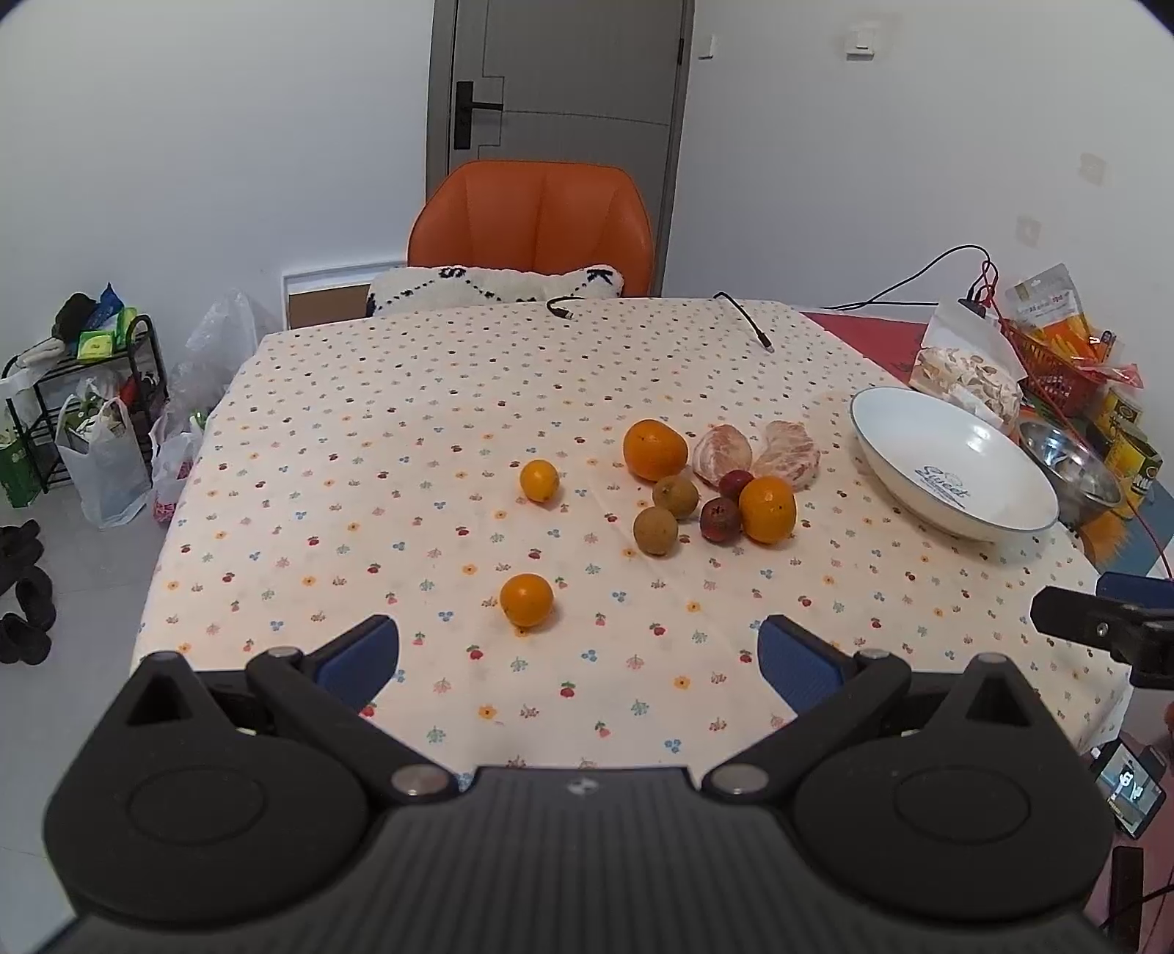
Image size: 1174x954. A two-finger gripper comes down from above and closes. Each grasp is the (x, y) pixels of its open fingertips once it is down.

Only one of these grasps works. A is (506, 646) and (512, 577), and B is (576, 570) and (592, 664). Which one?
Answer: A

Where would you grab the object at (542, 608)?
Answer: [[528, 567], [535, 660]]

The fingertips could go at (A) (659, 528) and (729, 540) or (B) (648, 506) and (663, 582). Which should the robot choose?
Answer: B

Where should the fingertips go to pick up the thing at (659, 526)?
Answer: [[617, 534], [690, 546]]

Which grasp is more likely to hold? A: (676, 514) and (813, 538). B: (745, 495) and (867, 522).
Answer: A

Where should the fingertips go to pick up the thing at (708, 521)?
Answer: [[696, 495], [807, 556]]

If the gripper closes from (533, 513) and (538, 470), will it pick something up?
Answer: Yes

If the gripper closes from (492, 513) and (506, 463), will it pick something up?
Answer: No

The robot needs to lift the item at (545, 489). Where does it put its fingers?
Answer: [[503, 489], [572, 492]]

